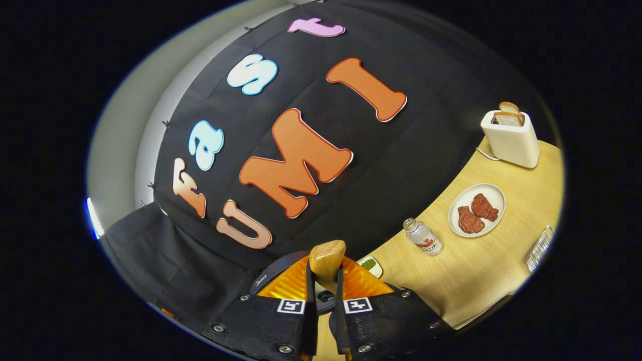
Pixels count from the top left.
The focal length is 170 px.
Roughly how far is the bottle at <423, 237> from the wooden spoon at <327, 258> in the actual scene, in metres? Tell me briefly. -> The distance of the bottle at <423, 237> from the wooden spoon at <327, 258> is about 0.34 m.
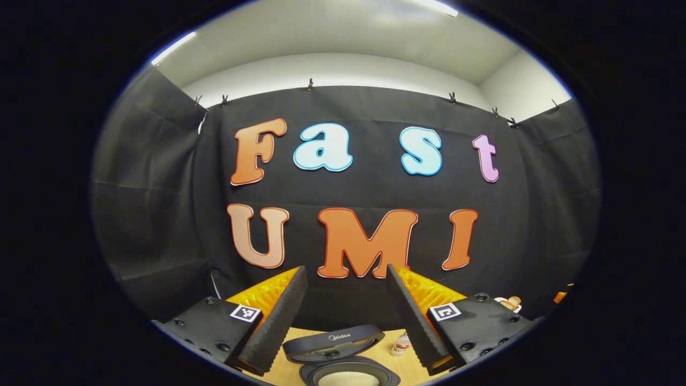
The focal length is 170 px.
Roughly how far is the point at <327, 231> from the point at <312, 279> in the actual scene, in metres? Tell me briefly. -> The distance of the point at <327, 231> from the point at <312, 279> is about 0.23 m.
